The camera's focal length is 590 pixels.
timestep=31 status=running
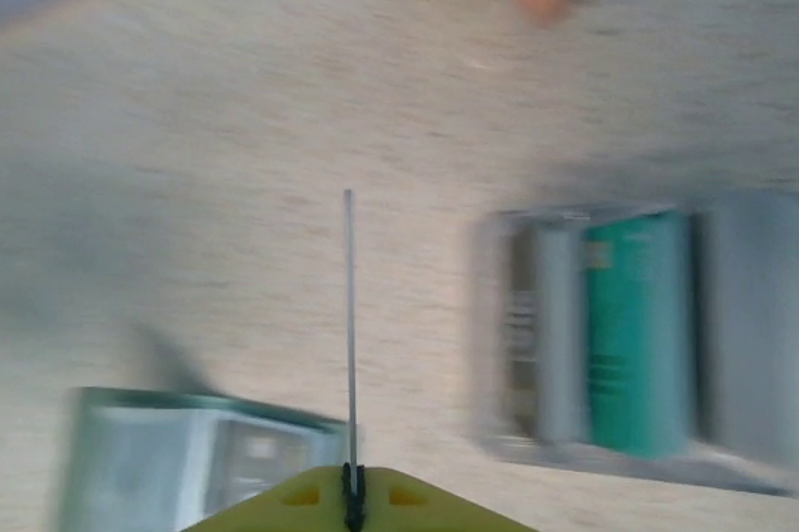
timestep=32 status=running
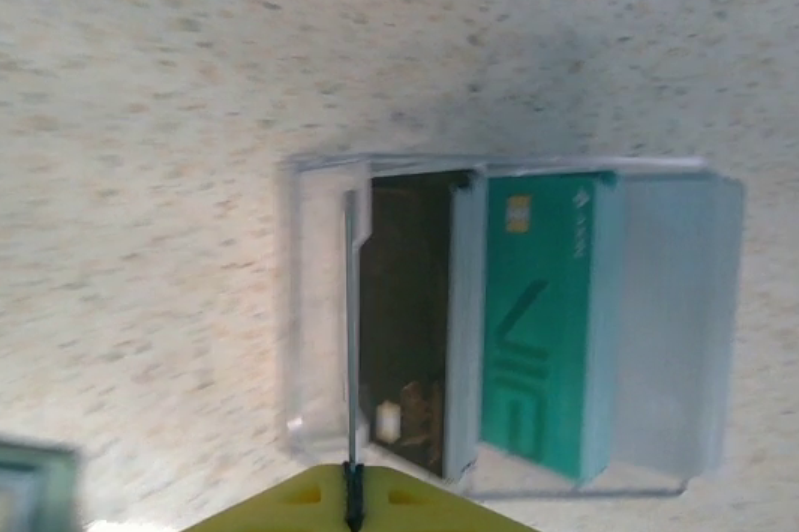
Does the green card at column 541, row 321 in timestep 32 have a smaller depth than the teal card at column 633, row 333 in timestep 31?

yes

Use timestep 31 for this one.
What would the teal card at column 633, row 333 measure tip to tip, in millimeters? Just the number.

84

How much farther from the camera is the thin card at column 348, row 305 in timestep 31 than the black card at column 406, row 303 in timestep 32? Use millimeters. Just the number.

133

